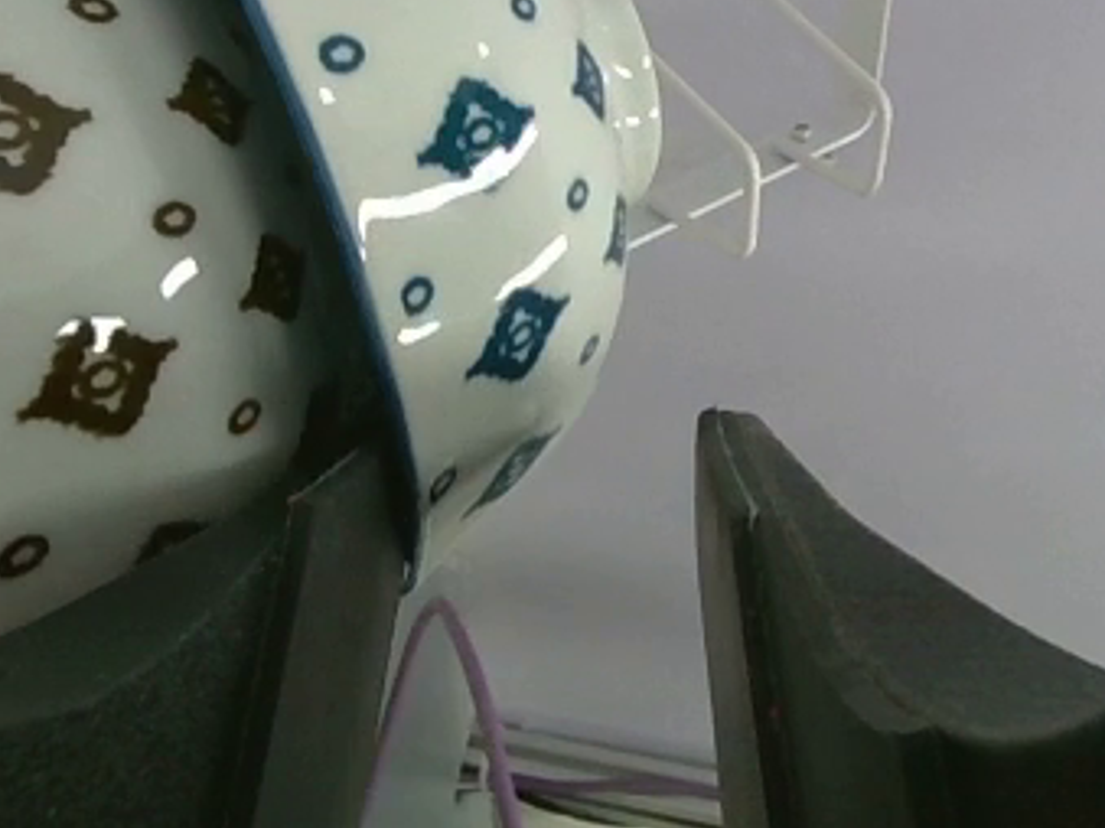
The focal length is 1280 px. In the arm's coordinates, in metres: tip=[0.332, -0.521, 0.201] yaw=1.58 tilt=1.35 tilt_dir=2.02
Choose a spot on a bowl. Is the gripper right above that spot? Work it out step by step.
Bowl: pixel (451, 34)
Where the gripper would land: (547, 436)
Offset right in the image: about -0.007 m
Offset up in the image: about 0.049 m
Image right, in the arm's axes = (cos(yaw), sin(yaw)) = (cos(1.58), sin(1.58)) = (-0.009, 1.000)
Image up, in the arm's axes = (-sin(yaw), cos(yaw)) = (-1.000, -0.009)
Move = offset right * image right + offset up * image up = -0.007 * (-0.009, 1.000) + 0.049 * (-1.000, -0.009) = (-0.049, -0.007) m
New position = tip + move = (0.332, -0.521) + (-0.049, -0.007) = (0.283, -0.528) m
Length of the move = sqrt((-0.049)^2 + (-0.007)^2) = 0.049 m
Lined up (within 0.02 m)? 0.049 >= 0.02, so no
